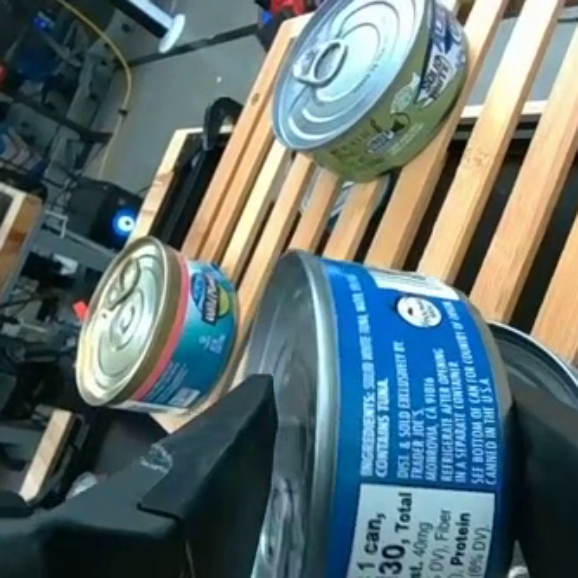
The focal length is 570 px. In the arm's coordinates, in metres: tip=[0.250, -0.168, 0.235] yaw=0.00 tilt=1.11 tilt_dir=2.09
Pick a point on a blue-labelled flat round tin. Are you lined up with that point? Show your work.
Blue-labelled flat round tin: at (367, 433)
Going straight down, the gripper lands at: (393, 401)
Offset right in the picture ≈ 0.011 m (as if seen from straight overhead; perspective puts the point's pixel left of the landing spot)
Offset up in the picture ≈ -0.014 m
Picture right, in the arm's axes = (cos(yaw), sin(yaw)) = (cos(0.00), sin(0.00)) = (1.000, 0.000)
Picture up, in the arm's axes = (-sin(yaw), cos(yaw)) = (0.000, 1.000)
Move = offset right * picture right + offset up * picture up = 0.011 * (1.000, 0.000) + (-0.014) * (0.000, 1.000) = (0.011, -0.014) m
New position = tip + move = (0.250, -0.168) + (0.011, -0.014) = (0.261, -0.182) m
Length of the move = sqrt(0.011^2 + (-0.014)^2) = 0.018 m
Lined up (within 0.02 m)? 0.018 < 0.02, so yes
